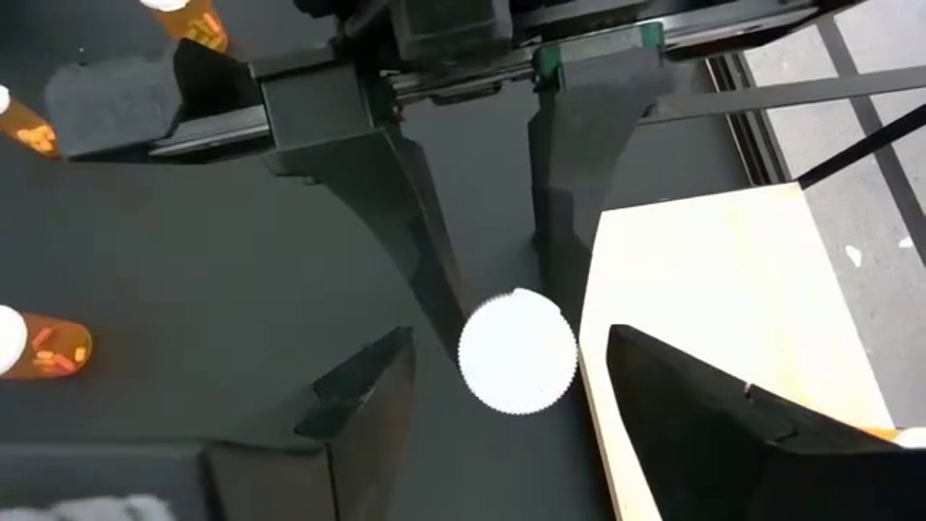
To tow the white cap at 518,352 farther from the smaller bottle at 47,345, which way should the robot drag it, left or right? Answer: right
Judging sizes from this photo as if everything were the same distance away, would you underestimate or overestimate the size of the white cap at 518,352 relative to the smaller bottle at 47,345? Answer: overestimate
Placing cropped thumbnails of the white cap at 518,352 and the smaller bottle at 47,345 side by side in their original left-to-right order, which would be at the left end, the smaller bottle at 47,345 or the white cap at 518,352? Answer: the smaller bottle
